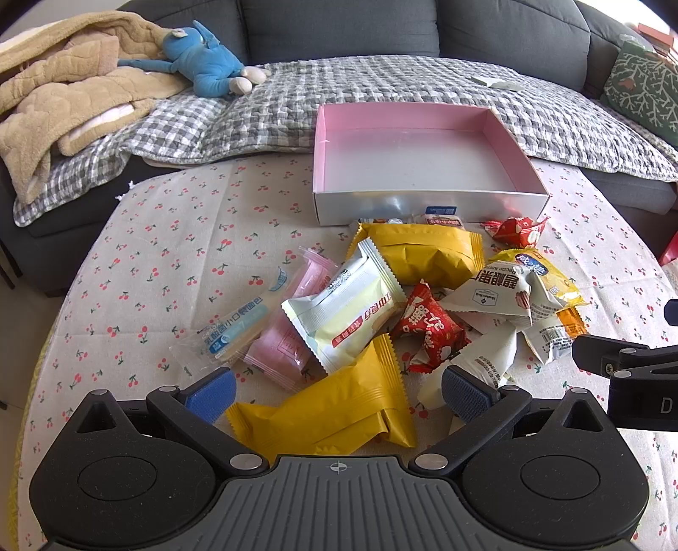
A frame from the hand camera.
What distance is the white-and-cream packet at column 348, row 310 from the camera at? No need to be exact. Reply in plain English.
Answer: The distance from the camera to the white-and-cream packet at column 348, row 310 comes out to 217 mm.
Is the checked quilt at column 382, row 93 nearer to the camera than the larger yellow packet at column 424, row 254, or the other way round? Reply in plain English.
Answer: Between the checked quilt at column 382, row 93 and the larger yellow packet at column 424, row 254, the nearer to the camera turns out to be the larger yellow packet.
Measure the straight-line distance from the open box at column 424, row 170 to the red packet at column 428, row 326. No need to be exact. Reply in plain English.
Answer: The 3D distance between the open box at column 424, row 170 and the red packet at column 428, row 326 comes to 242 mm.
The cherry-print tablecloth at column 170, row 263: more than 200 mm from the lens or not?
Answer: Yes
What's the camera depth reading for pixel column 383, row 167? No need to be exact. Reply in plain English.
Answer: Judging by eye, pixel column 383, row 167 is 366 mm from the camera.
What depth does the camera see the open box at column 424, row 170 at? No need to be exact. Reply in plain English.
Answer: Judging by eye, the open box at column 424, row 170 is 360 mm from the camera.
Where along the depth axis is the blue plush toy at column 204, row 59, counting from the camera? No need to be exact. Reply in plain English.
Answer: The estimated depth of the blue plush toy at column 204, row 59 from the camera is 540 mm.
